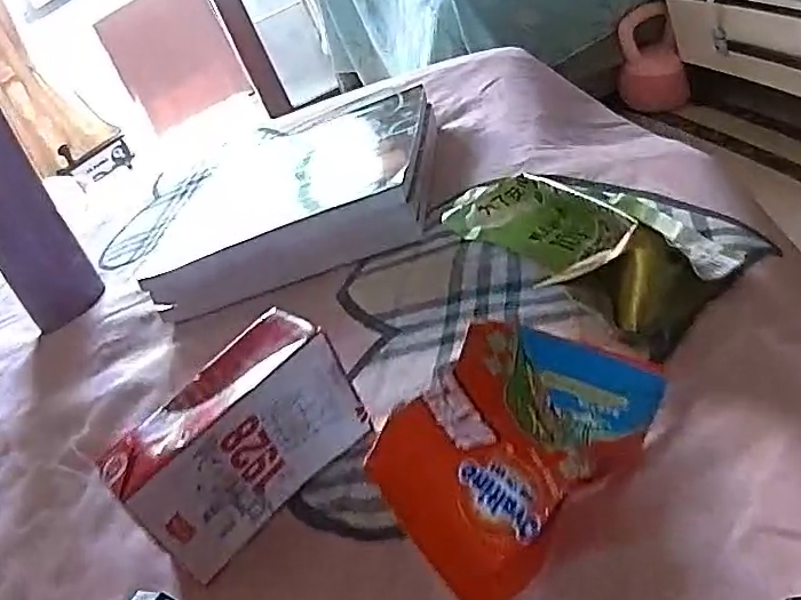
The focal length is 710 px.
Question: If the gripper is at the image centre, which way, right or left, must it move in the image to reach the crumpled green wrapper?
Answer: Right.

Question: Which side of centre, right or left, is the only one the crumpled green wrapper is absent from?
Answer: Left.

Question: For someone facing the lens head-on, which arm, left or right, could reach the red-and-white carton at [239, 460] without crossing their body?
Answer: Right.

